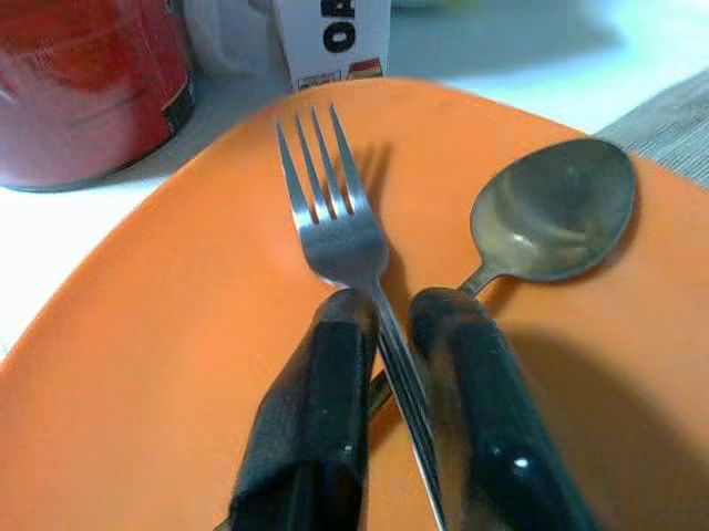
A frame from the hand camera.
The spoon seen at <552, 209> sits 13.2 centimetres from the camera.
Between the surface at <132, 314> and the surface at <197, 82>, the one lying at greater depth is the surface at <197, 82>.
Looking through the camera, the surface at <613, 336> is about 11.3 centimetres away.
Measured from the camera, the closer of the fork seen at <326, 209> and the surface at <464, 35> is the fork seen at <326, 209>.
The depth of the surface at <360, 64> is 18.9 centimetres.
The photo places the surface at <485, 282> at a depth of 12.4 centimetres.
